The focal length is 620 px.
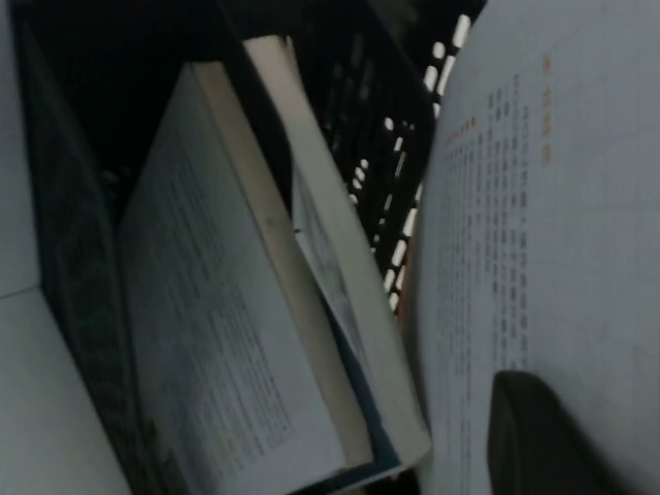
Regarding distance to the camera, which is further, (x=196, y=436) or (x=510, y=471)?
(x=196, y=436)

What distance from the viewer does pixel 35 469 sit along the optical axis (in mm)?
436

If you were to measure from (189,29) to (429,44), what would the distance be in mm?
149

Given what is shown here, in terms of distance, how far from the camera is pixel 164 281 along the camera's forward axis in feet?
1.112

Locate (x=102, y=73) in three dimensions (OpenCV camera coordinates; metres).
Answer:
(-0.106, -0.086, 0.297)

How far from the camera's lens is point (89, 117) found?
31.8cm

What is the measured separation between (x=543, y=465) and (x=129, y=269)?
0.332 meters

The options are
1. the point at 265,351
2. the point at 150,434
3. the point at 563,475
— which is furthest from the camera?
the point at 150,434

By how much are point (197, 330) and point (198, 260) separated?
3.9 cm

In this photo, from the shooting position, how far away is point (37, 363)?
0.471 metres

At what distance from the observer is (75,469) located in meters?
0.443

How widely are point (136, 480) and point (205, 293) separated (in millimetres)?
193

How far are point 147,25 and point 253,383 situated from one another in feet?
0.556

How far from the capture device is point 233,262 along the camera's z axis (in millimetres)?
278

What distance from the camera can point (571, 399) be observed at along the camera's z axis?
0.315 feet

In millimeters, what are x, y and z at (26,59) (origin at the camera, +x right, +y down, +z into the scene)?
(-130, -85, 272)

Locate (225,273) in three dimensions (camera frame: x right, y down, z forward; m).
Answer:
(-0.046, 0.008, 0.286)

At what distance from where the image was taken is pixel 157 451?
40.2 centimetres

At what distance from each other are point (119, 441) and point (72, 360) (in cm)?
8.2

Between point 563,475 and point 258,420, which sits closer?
point 563,475

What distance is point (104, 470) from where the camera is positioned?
448mm

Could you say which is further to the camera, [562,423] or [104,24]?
[104,24]

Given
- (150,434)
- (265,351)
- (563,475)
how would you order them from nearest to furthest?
1. (563,475)
2. (265,351)
3. (150,434)
